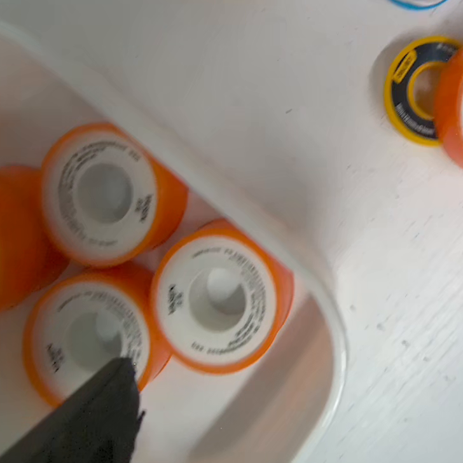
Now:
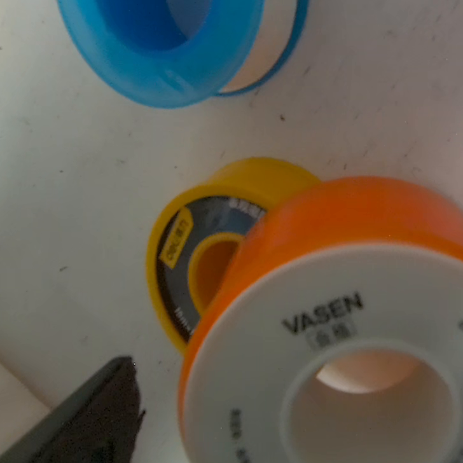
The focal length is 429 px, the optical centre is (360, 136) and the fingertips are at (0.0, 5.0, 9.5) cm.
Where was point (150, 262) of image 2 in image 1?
[389, 78]
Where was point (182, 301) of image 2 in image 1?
[401, 101]
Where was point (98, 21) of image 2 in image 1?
out of view
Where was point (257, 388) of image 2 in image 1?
out of view
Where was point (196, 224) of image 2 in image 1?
[418, 58]
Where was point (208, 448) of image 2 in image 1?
out of view
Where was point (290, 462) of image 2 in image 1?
out of view
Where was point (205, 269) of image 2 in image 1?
[420, 79]
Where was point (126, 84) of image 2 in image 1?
out of view
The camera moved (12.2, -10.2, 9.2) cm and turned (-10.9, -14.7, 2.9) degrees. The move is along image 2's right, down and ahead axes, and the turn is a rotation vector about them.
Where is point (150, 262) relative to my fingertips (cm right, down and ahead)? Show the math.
In image 1: (389, 78)
Lens distortion: small
With the camera's turn undone = (389, 78) rotated by (10.9, 14.7, -2.9) degrees = (503, -19)
Disparity in x = 503 − 150 = 353 px
Pixels from centre = 503 − 360 = 143 px
Depth = (focal length × move right − pixels from centre × move ahead) ÷ disparity = (429 × 12.2 − 143 × 9.2) ÷ 353 = (5233.8 − 1315.6) ÷ 353 = 3918.2 ÷ 353 = 11.1 cm
Right of the camera ≈ -5.4 cm
Down from the camera ≈ 3.1 cm
Offset = (right, down, depth) − fingertips = (-5.4, 3.1, 11.1) − (0.0, 5.0, 9.5) = (-5.4, -1.9, 1.6) cm
If I closed now, would that point be between the fingertips? no
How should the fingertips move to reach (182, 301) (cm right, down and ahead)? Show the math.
In image 1: (401, 101)
Lens distortion: small
With the camera's turn undone = (401, 101) rotated by (10.9, 14.7, -2.9) degrees = (517, 6)
Disparity in x = 517 − 182 = 335 px
Pixels from centre = 517 − 360 = 157 px
Depth = (focal length × move right − pixels from centre × move ahead) ÷ disparity = (429 × 12.2 − 157 × 9.2) ÷ 335 = (5233.8 − 1444.4) ÷ 335 = 3789.4 ÷ 335 = 11.3 cm
Right of the camera ≈ -4.7 cm
Down from the camera ≈ 4.1 cm
Offset = (right, down, depth) − fingertips = (-4.7, 4.1, 11.3) − (0.0, 5.0, 9.5) = (-4.7, -0.9, 1.8) cm
If I closed now, would that point be between the fingertips? no
